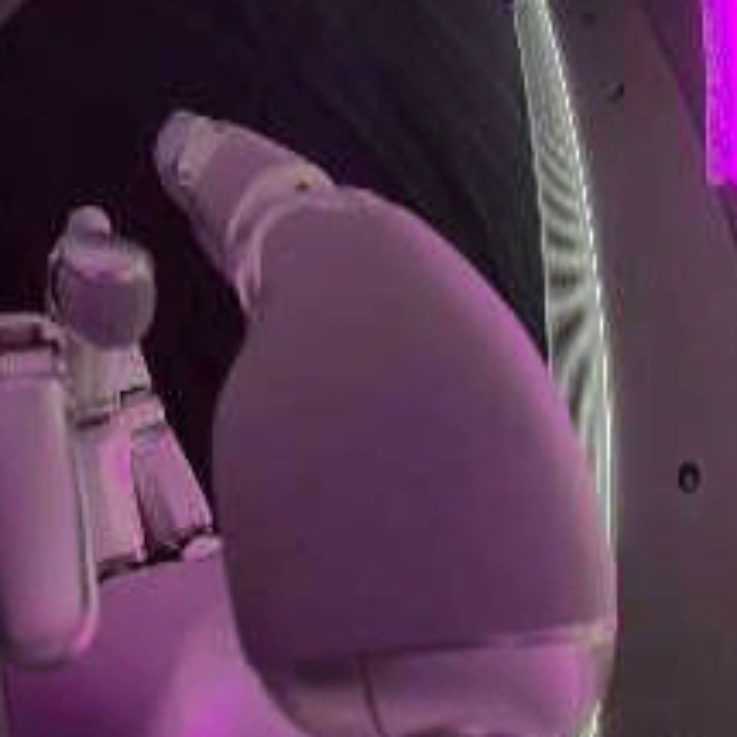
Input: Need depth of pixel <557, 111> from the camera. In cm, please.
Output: 267.9 cm.
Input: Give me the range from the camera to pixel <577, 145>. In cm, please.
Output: 250.0 cm.
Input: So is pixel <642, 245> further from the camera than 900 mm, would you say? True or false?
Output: True.
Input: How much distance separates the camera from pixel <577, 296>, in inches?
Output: 89.8 in.
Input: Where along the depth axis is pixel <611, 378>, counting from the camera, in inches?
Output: 78.9 in.
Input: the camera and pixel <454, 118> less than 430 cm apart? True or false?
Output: True.
